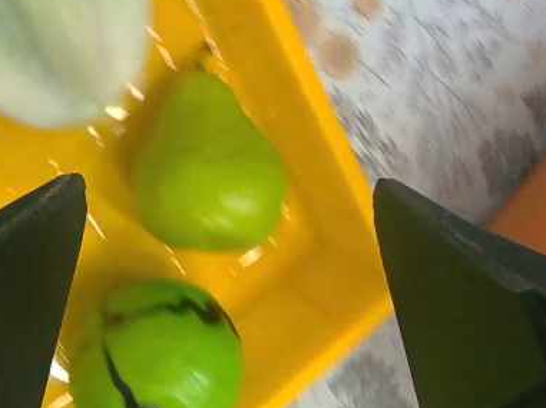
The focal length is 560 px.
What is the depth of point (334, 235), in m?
0.33
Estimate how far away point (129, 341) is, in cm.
23.9
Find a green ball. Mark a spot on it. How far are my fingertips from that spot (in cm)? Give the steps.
Where the fingertips would meet: at (228, 190), depth ≈ 14.9 cm
Green ball: at (156, 374), depth ≈ 23.3 cm
Forward = object depth - fingertip depth = 23.3 - 14.9 = 8.4 cm
Right of the fingertips ≈ -3.1 cm
Down from the fingertips ≈ 8.7 cm
Total distance = √(forward² + right² + down²) = √(8.4² + (-3.1)² + 8.7²) = 12.5 cm
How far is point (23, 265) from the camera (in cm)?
10.6
